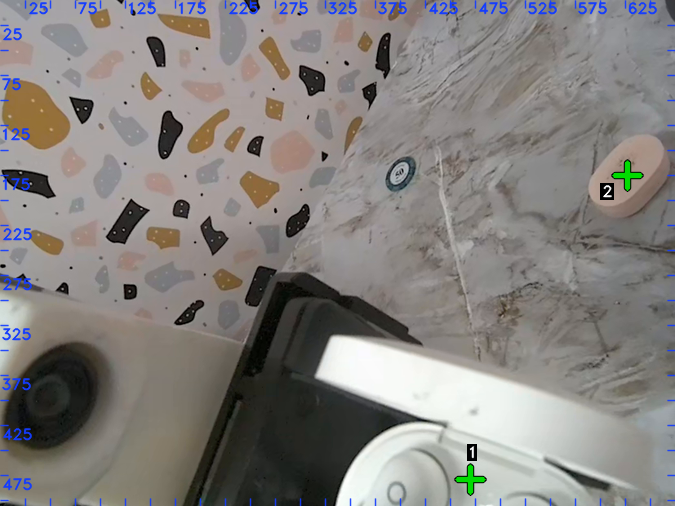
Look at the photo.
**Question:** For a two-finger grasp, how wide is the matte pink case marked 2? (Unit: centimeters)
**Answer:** 4.4

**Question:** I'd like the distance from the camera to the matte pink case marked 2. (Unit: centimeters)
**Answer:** 40.2

